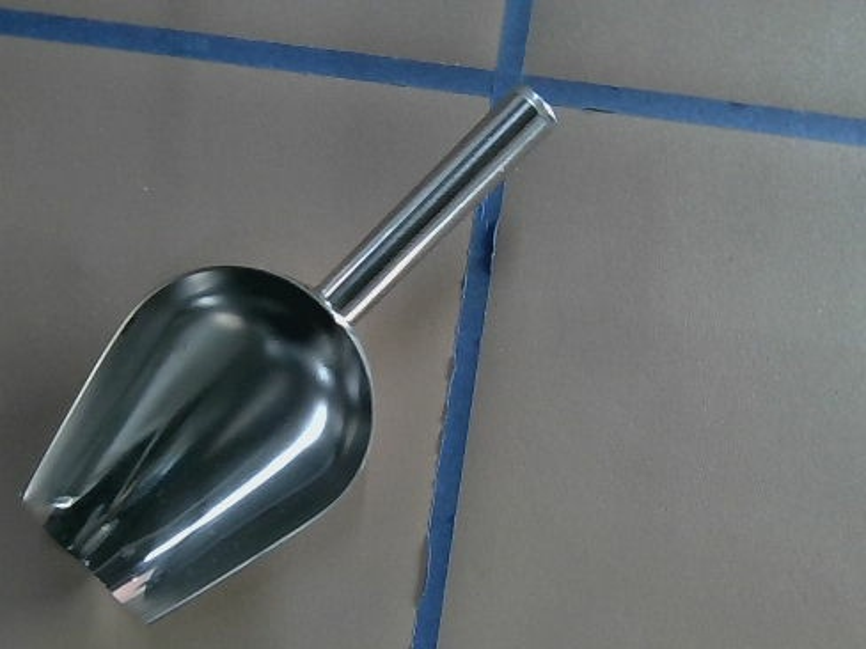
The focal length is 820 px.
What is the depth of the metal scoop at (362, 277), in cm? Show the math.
Actual size ≈ 23.8 cm
Endpoints: (80, 559), (541, 99)
Size in the image = sqrt((541 - 80)^2 + (559 - 99)^2) = 651 px
Distance from the camera = focal length * actual size / size in the image = 820 * 23.8 / 651 = 30.0 cm
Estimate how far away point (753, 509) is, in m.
0.326
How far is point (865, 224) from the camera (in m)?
0.317
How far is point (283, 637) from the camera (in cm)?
33.3
